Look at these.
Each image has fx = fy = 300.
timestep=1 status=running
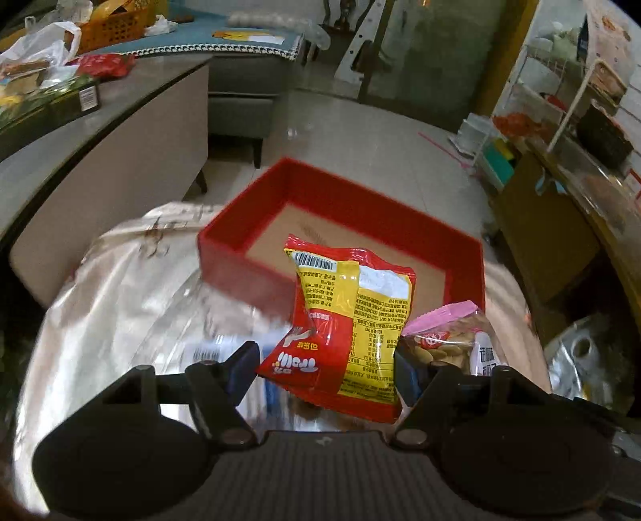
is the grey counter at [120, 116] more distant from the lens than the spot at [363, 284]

yes

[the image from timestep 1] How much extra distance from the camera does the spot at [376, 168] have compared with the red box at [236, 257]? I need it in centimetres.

How much farther the spot at [376, 168] is than the red box at [236, 257] from the camera: 82.6 centimeters.

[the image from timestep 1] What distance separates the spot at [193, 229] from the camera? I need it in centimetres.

The distance between the camera and the spot at [193, 229] comes out to 34.0 centimeters.

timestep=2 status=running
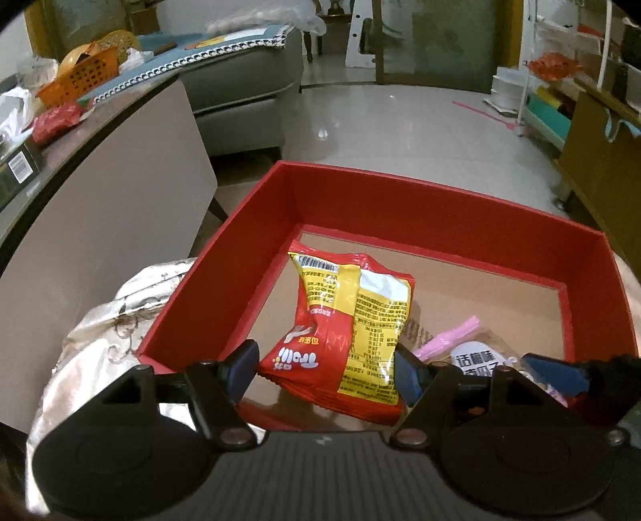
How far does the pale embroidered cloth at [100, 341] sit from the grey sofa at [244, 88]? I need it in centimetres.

The segment joining the grey sofa at [244, 88] and the pale embroidered cloth at [100, 341] has a length of 58.9 centimeters.

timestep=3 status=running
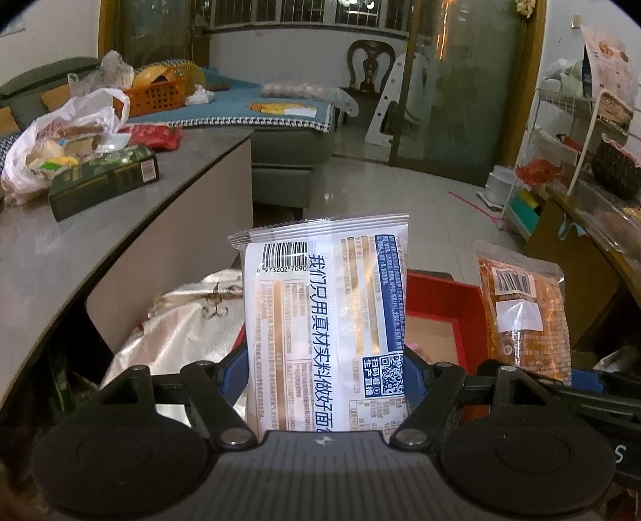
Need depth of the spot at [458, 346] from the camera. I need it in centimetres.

In camera coordinates, the spot at [458, 346] has a depth of 37.9 centimeters.

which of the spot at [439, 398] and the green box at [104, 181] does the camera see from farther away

Comparing how far the spot at [439, 398] and the green box at [104, 181] are from the camera, the farther is the green box at [104, 181].

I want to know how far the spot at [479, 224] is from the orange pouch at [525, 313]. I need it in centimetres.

The 3D distance between the spot at [479, 224] and the orange pouch at [525, 313] comes to 134.0 centimeters.

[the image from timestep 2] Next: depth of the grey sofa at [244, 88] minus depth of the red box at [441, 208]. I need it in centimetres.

From the camera, the grey sofa at [244, 88] is more distant than the red box at [441, 208] by 34.2 centimeters.

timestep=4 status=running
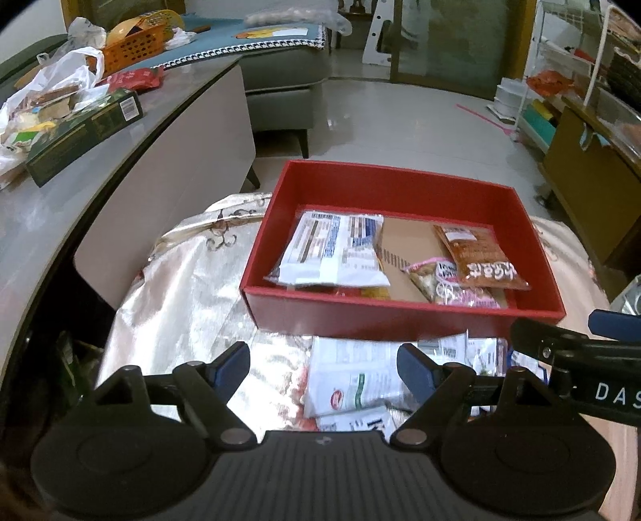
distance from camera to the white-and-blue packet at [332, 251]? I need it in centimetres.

The z-distance from the camera to the white-and-blue packet at [332, 251] is 26.2 centimeters.

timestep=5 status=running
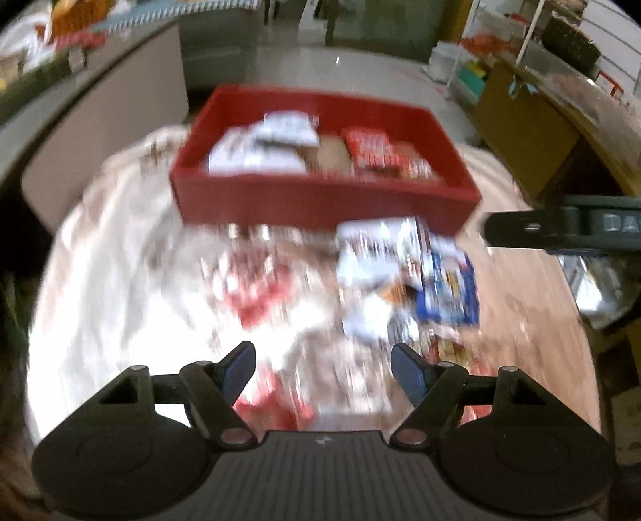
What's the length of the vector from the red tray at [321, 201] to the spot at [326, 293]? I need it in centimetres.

The estimated distance from the spot at [326, 293] to the red tray at [321, 201] is 7.9 centimeters.

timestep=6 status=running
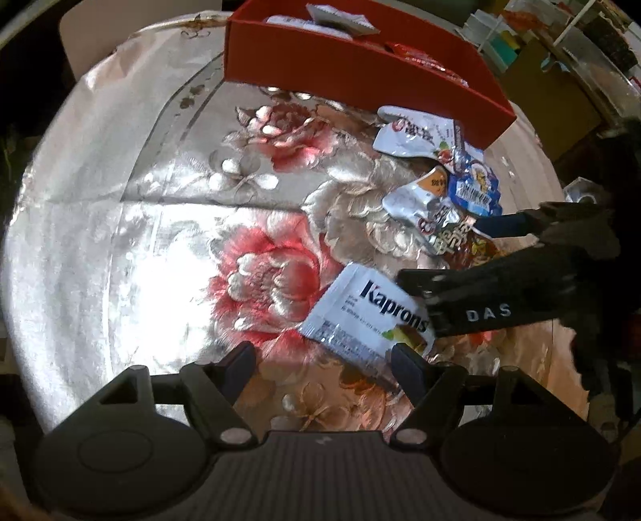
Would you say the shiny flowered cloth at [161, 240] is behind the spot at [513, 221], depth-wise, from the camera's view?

no

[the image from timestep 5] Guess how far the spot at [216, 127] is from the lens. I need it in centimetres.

The spot at [216, 127] appears at a camera distance of 31.0 centimeters.

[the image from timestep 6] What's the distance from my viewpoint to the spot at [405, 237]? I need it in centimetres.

The distance from the camera to the spot at [405, 237] is 22.0 centimeters.

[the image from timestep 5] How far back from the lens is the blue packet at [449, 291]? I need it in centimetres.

The distance between the lens and the blue packet at [449, 291] is 25.5 centimeters.

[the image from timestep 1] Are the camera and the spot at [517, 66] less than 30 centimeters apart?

no

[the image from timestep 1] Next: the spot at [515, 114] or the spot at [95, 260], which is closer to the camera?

Comparing how far the spot at [515, 114] and the spot at [95, 260] are from the camera, the nearer is the spot at [95, 260].

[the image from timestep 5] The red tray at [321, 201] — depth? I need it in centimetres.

The range from the camera to the red tray at [321, 201] is 24.9 centimeters.

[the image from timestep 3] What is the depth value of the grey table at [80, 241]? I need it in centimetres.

The grey table at [80, 241] is at a depth of 28.2 centimeters.

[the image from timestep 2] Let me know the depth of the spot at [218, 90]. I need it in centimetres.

Along the camera's viewing axis, the spot at [218, 90] is 54.0 centimeters out.

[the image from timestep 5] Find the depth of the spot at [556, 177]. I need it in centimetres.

Along the camera's viewing axis, the spot at [556, 177] is 53.1 centimeters out.

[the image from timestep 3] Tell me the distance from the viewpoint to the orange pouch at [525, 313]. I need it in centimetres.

The orange pouch at [525, 313] sits 14.1 centimeters from the camera.

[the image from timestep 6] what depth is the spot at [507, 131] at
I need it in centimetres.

The spot at [507, 131] has a depth from the camera of 32.8 centimeters.

